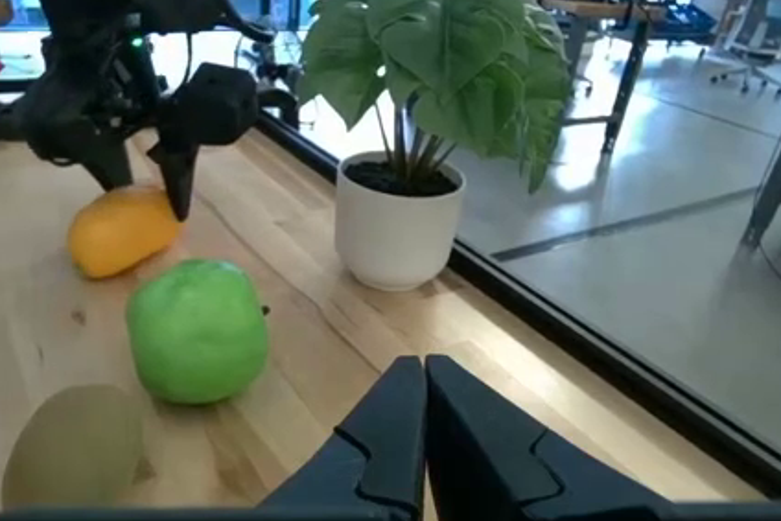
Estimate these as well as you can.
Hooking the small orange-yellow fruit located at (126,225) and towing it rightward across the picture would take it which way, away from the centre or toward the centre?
toward the centre
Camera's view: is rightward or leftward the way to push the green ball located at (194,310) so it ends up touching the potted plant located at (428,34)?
rightward
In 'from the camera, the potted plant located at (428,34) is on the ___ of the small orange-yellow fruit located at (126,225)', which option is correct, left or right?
right
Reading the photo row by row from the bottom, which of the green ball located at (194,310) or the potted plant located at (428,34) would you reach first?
the green ball
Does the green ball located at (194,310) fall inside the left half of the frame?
yes
